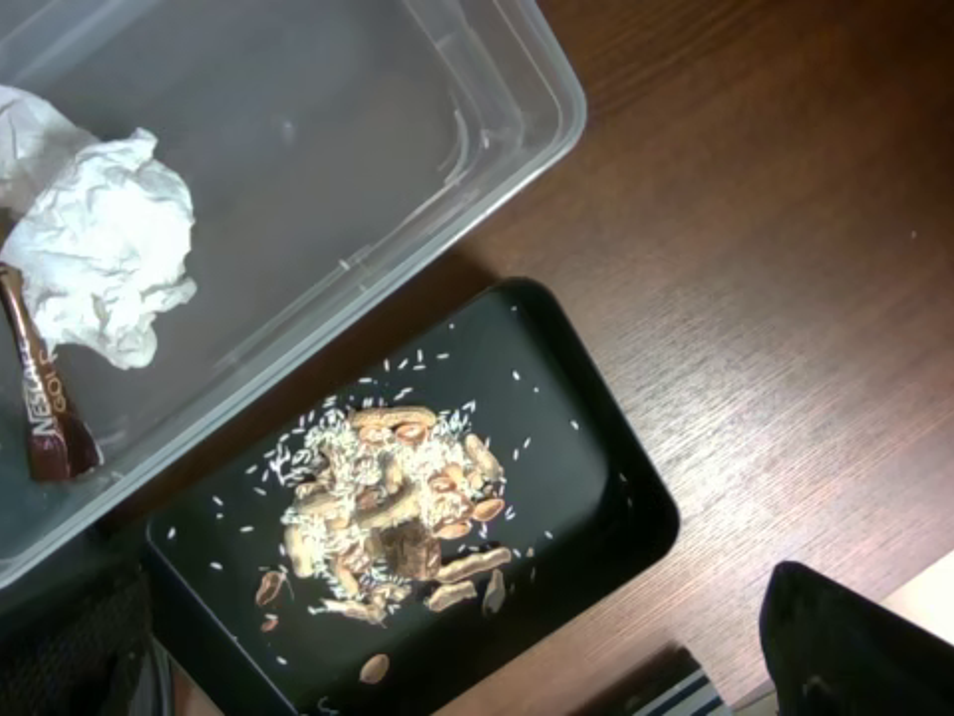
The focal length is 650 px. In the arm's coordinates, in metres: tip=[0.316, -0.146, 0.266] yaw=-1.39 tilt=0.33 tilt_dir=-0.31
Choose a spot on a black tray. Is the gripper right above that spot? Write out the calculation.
Black tray: pixel (587, 496)
Going straight down, the gripper lands at: (377, 349)
Offset right in the picture ≈ 0.128 m
Offset up in the picture ≈ -0.094 m
Picture right, in the arm's axes = (cos(yaw), sin(yaw)) = (cos(-1.39), sin(-1.39)) = (0.180, -0.984)
Picture up, in the arm's axes = (-sin(yaw), cos(yaw)) = (0.984, 0.180)
Move = offset right * picture right + offset up * picture up = 0.128 * (0.180, -0.984) + (-0.094) * (0.984, 0.180) = (-0.069, -0.143) m
Target = tip + move = (0.316, -0.146) + (-0.069, -0.143) = (0.247, -0.289) m
Length of the move = sqrt((-0.069)^2 + (-0.143)^2) = 0.159 m
Lined up (within 0.02 m)? 0.159 >= 0.02, so no
